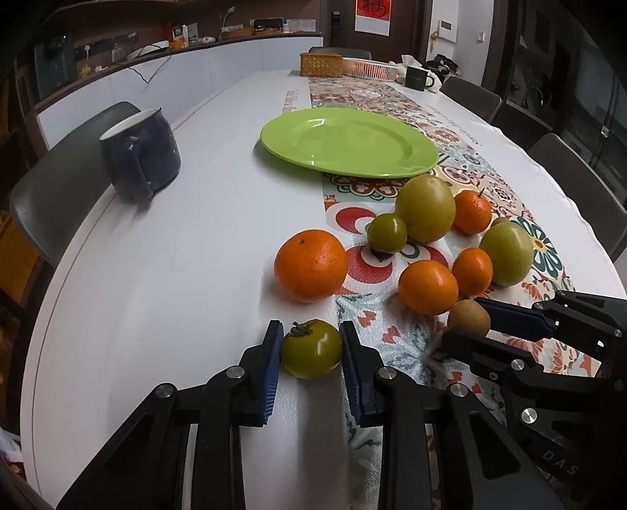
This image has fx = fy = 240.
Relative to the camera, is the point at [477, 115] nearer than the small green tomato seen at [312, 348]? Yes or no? no
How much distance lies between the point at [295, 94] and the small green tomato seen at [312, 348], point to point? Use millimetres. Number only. 592
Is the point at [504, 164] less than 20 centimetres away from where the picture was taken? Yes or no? no
